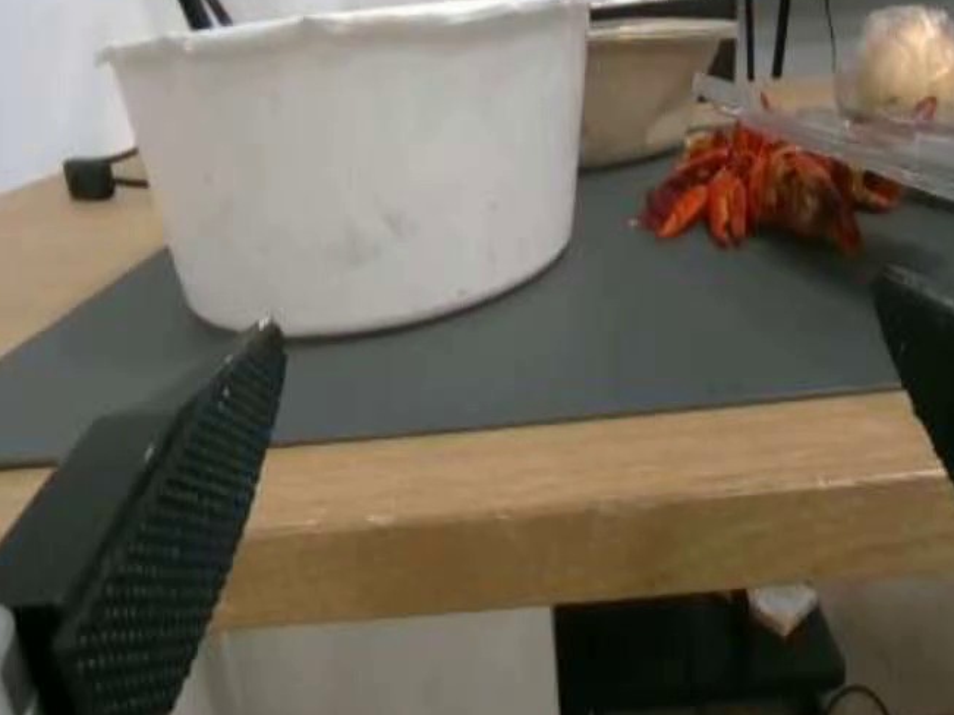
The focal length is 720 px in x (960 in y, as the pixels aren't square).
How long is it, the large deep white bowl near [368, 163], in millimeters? 181 mm.
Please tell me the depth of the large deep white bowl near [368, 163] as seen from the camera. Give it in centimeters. 25.8 cm.
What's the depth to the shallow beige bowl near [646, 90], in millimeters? 471 mm.
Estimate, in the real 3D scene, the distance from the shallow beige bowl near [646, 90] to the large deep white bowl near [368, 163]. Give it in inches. 10.3 in.
